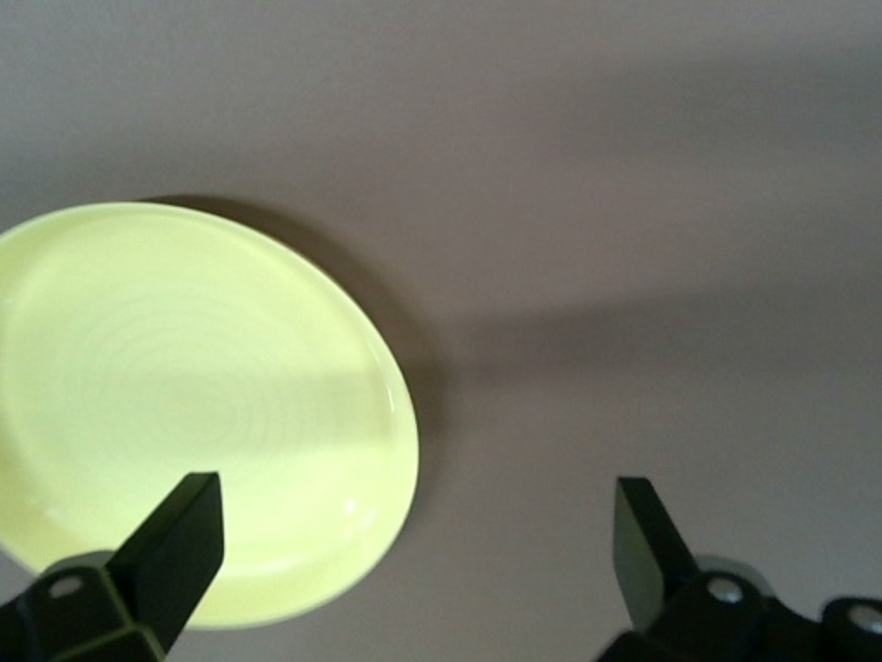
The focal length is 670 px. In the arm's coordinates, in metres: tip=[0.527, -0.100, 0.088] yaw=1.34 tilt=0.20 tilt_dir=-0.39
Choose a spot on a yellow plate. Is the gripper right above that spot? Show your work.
Yellow plate: pixel (164, 404)
Where the gripper would land: (445, 334)
Offset right in the image ≈ -0.112 m
Offset up in the image ≈ -0.029 m
Image right, in the arm's axes = (cos(yaw), sin(yaw)) = (cos(1.34), sin(1.34)) = (0.229, 0.973)
Image up, in the arm's axes = (-sin(yaw), cos(yaw)) = (-0.973, 0.229)
Move = offset right × image right + offset up × image up = -0.112 × (0.229, 0.973) + (-0.029) × (-0.973, 0.229) = (0.003, -0.116) m
Target = tip + move = (0.527, -0.100) + (0.003, -0.116) = (0.530, -0.216) m
Distance to move = √(0.003² + (-0.116)²) = 0.116 m
Lined up (within 0.02 m)? 0.116 ≥ 0.02, so no
